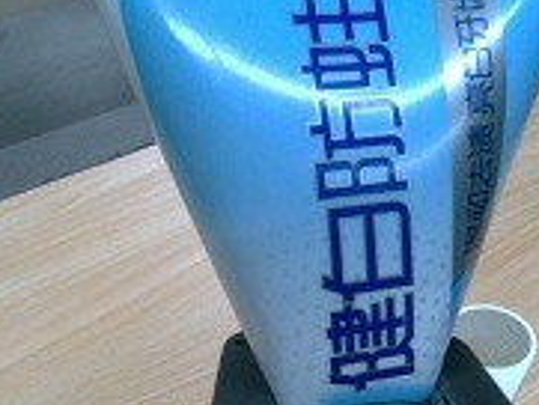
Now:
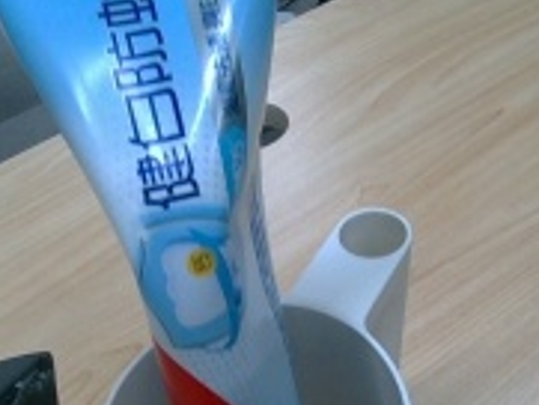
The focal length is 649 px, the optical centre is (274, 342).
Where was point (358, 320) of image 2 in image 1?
out of view
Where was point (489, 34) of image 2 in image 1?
out of view
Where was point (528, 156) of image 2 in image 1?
out of view
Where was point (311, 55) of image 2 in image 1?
hidden
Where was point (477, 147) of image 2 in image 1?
out of view
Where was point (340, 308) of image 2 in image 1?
out of view
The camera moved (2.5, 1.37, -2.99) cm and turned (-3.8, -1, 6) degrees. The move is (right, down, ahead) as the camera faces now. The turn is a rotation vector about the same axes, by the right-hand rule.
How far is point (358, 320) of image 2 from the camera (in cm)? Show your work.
Match in image 1: out of view, so can't triangulate
Depth by eye ≈ 16.5 cm
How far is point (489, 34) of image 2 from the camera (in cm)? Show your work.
Match in image 1: out of view, so can't triangulate
Depth by eye ≈ 42.5 cm
